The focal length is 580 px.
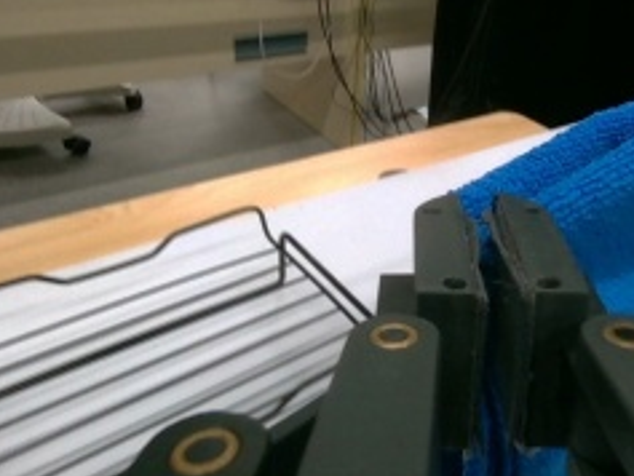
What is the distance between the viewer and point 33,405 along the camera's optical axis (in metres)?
0.33

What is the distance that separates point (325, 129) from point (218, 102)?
0.46 meters

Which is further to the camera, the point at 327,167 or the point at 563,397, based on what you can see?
the point at 327,167

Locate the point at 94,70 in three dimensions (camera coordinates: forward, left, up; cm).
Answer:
(140.7, 49.7, 38.3)

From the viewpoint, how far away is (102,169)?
174.2 cm

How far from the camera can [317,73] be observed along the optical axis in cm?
186.4

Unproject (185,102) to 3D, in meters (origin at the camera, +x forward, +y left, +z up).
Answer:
(2.147, 0.454, 0.481)

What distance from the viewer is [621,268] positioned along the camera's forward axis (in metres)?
0.14

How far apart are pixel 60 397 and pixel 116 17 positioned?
121.6cm

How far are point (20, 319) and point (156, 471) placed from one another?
36.6 cm

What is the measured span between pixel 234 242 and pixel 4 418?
18.1 centimetres

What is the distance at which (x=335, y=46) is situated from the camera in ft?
5.36

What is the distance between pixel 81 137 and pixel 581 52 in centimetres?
142.1

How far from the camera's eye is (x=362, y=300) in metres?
0.40

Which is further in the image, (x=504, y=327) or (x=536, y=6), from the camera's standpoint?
(x=536, y=6)

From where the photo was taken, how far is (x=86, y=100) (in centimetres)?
211.9

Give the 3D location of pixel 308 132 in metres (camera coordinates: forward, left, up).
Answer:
(1.987, 0.021, 0.358)

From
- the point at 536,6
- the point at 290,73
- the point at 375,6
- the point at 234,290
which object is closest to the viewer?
the point at 234,290

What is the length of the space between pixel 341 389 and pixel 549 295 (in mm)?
30

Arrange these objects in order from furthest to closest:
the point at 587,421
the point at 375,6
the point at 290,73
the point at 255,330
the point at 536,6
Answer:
1. the point at 290,73
2. the point at 375,6
3. the point at 536,6
4. the point at 255,330
5. the point at 587,421

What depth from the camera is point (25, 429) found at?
0.32 meters

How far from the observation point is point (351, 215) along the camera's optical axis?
486 mm

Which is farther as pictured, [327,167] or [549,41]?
[549,41]
